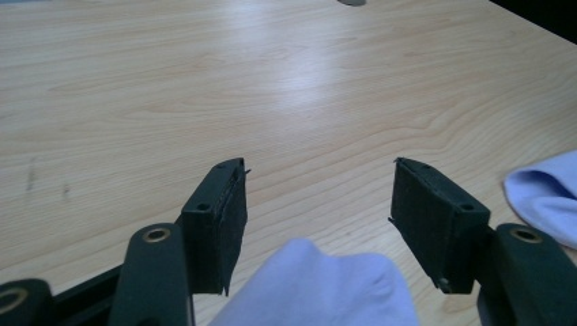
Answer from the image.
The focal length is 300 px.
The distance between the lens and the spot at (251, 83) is 28.8 centimetres.
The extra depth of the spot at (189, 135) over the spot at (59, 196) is 4.5 centimetres.
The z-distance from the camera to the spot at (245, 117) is 25.7 centimetres.
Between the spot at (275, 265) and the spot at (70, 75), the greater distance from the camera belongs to the spot at (70, 75).
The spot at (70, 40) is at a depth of 30.4 centimetres.
